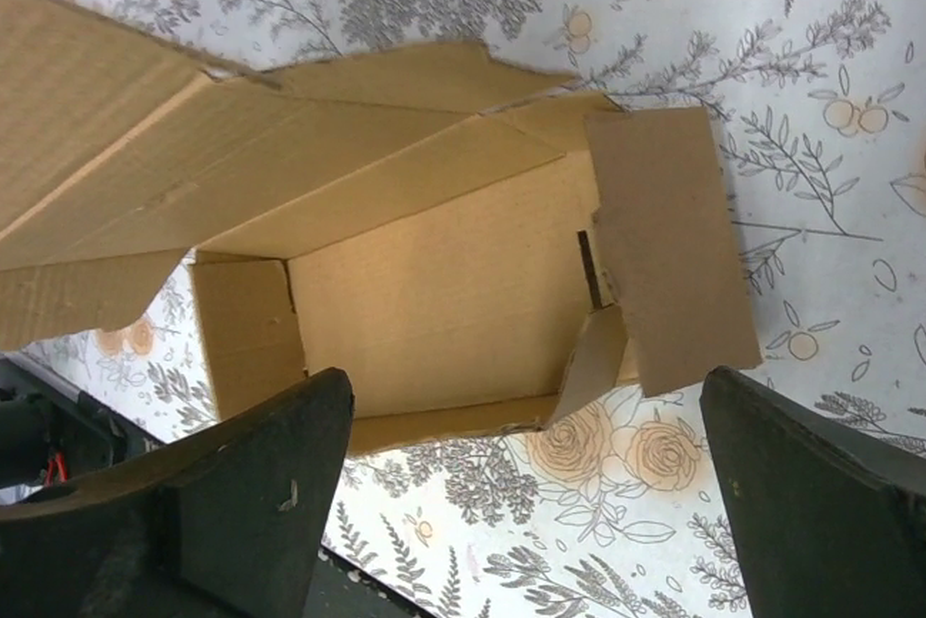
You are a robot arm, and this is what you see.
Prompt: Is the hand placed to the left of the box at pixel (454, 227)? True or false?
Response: false

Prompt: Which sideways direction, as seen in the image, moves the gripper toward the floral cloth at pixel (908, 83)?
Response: right

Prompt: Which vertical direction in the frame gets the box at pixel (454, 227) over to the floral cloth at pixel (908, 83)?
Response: up

